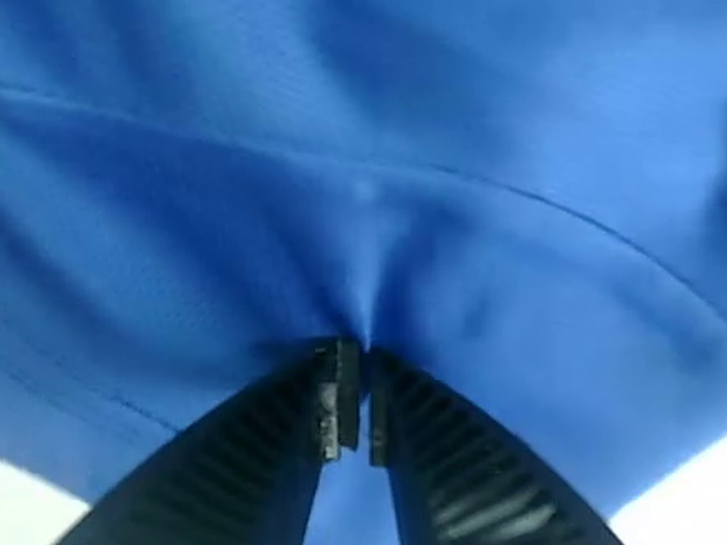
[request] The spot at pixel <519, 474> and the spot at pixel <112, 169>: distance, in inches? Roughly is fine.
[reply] About 3 inches.
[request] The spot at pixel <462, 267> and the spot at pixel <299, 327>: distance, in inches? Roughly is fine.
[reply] About 1 inch.
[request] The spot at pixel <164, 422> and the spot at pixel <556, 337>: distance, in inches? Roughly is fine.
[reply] About 3 inches.
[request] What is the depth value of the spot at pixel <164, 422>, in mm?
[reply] About 135 millimetres.
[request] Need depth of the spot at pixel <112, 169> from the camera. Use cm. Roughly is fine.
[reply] About 12 centimetres.
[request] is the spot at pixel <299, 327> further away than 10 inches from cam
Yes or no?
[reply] No.
